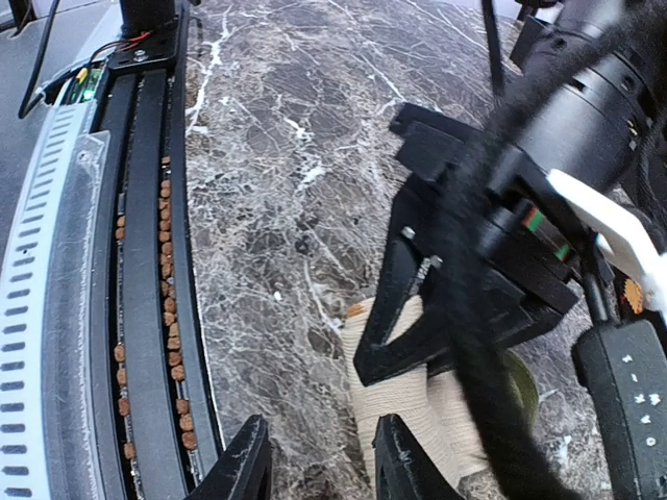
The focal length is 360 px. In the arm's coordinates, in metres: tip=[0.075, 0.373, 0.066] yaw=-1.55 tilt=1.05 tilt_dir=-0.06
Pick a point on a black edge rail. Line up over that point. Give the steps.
Black edge rail: at (210, 443)
Where the gripper would land: (307, 442)
Offset right in the picture: about -0.043 m
Offset up in the picture: about -0.003 m
Picture right, in the arm's axes = (cos(yaw), sin(yaw)) = (cos(-1.55), sin(-1.55)) = (0.021, -1.000)
Picture up, in the arm's axes = (-sin(yaw), cos(yaw)) = (1.000, 0.021)
Move = offset right * picture right + offset up * picture up = -0.043 * (0.021, -1.000) + (-0.003) * (1.000, 0.021) = (-0.004, 0.043) m
Target = tip + move = (0.075, 0.373) + (-0.004, 0.043) = (0.071, 0.416) m
Length of the move = sqrt((-0.004)^2 + 0.043^2) = 0.043 m
Lined up before moving (within 0.02 m)? 0.043 >= 0.02, so no
